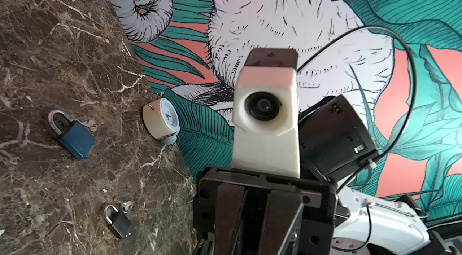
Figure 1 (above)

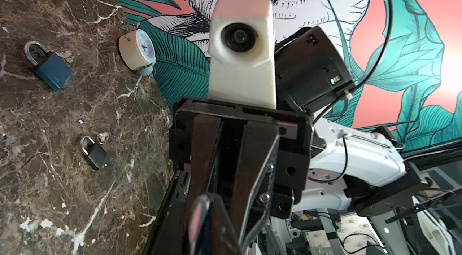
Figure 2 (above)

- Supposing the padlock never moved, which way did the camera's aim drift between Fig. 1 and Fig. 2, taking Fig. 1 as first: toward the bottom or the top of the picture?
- The bottom.
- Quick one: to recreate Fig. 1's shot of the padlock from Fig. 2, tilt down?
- No.
